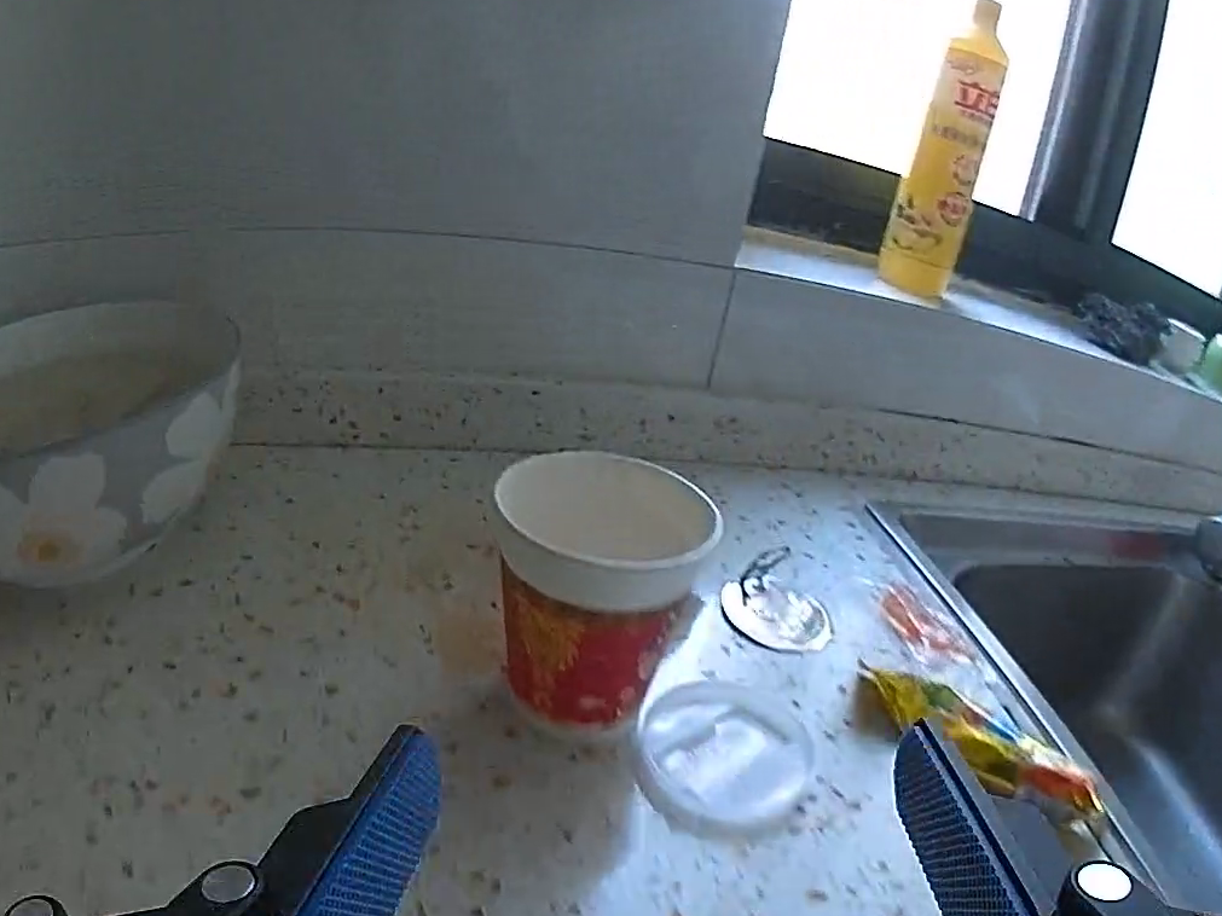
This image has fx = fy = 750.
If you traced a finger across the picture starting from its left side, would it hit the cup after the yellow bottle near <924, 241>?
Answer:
No
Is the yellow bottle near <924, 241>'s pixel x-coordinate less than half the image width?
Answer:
No
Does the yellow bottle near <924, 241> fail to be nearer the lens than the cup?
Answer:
Yes
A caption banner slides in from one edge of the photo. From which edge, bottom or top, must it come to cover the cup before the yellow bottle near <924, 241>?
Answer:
Bottom
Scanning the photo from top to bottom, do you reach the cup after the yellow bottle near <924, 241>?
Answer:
Yes
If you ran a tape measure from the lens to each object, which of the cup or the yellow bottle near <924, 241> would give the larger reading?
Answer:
The yellow bottle
